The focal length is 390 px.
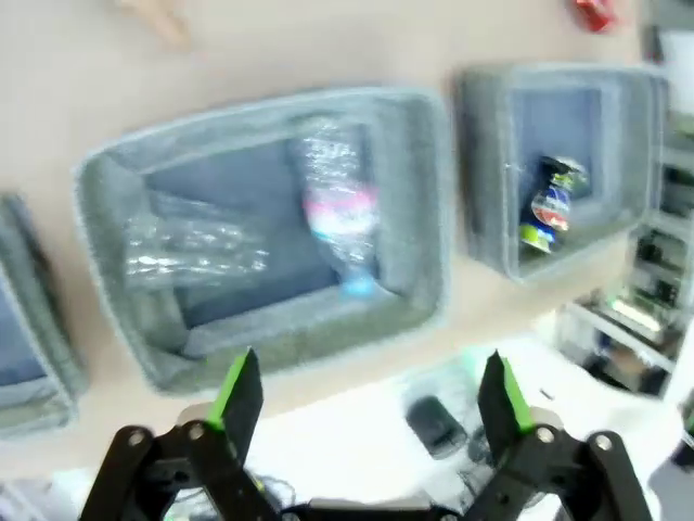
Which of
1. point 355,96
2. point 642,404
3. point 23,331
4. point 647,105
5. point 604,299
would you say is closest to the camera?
point 355,96

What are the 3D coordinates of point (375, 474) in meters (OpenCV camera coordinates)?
(0.052, 0.444, 0.767)

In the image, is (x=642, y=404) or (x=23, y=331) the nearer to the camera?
(x=23, y=331)

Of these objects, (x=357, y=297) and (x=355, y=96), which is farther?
(x=357, y=297)

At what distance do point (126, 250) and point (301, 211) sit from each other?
0.543 feet

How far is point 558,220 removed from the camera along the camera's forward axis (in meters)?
0.411

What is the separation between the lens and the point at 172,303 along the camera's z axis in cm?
34.8

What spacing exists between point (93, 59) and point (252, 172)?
0.600 feet

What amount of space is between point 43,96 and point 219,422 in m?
0.337

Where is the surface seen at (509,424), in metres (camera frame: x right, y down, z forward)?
(0.047, 0.047, 0.104)

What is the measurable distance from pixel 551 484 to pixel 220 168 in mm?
325

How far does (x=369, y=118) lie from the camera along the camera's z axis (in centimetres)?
34.5

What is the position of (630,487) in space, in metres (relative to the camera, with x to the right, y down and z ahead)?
(0.068, 0.053, 0.067)

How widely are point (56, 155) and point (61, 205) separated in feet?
0.151

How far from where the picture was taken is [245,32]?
288 mm

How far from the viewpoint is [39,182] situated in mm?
271

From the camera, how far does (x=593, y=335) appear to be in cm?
200.3

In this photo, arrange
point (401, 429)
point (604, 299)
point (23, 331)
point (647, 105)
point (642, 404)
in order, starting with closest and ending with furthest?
point (23, 331) → point (647, 105) → point (642, 404) → point (401, 429) → point (604, 299)

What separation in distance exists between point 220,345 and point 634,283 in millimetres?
1766

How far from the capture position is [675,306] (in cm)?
128.4

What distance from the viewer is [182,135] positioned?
299 mm

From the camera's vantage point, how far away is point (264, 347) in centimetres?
37.7

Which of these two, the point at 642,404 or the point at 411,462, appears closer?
the point at 642,404
